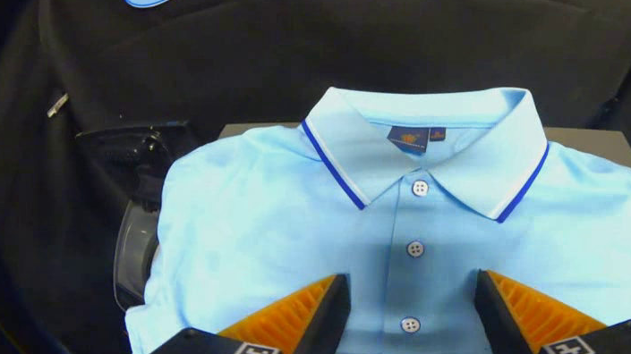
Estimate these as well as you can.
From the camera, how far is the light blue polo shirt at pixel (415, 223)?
Its depth is about 15.4 centimeters.

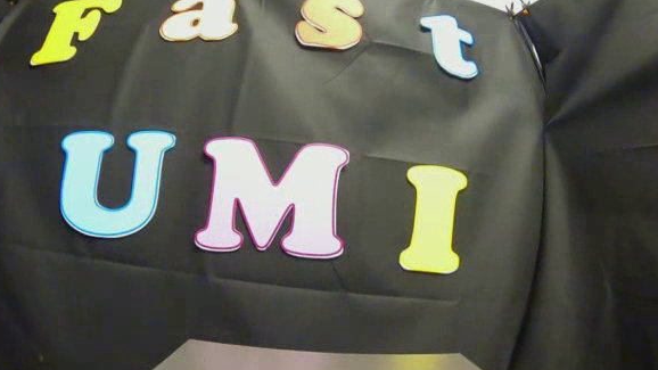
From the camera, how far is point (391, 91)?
Its depth is about 95.9 centimeters.

